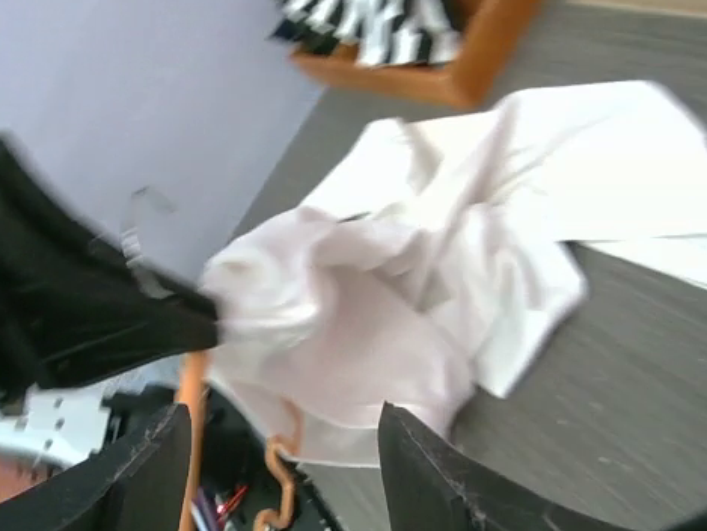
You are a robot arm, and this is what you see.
<question>Say how far the tool tip is from the cloth at (x=415, y=284).</question>
<answer>roughly 27.5 cm</answer>
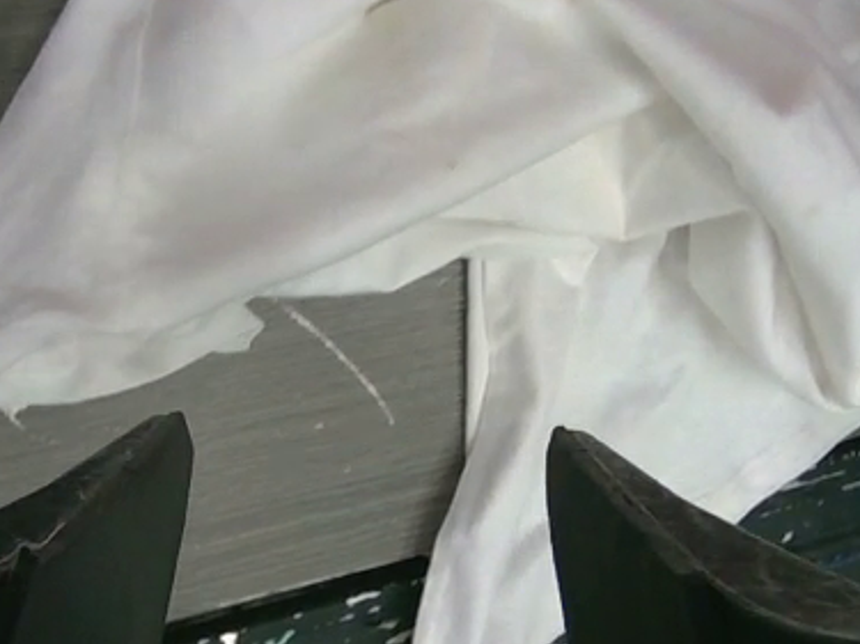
<question>Say how far the tool tip is from the cloth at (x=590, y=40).</question>
<answer>roughly 20.9 cm</answer>
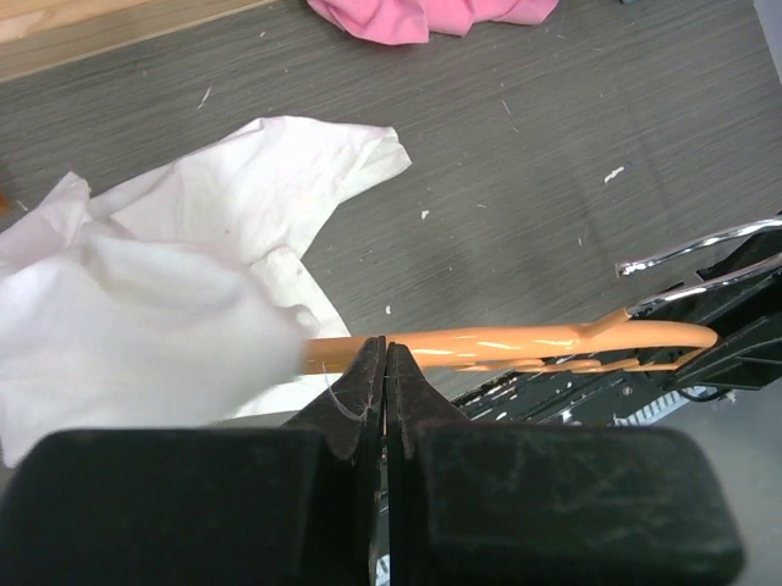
<question>Say how far the tool tip is from the cloth at (x=381, y=21).</question>
<answer>roughly 42.0 cm</answer>
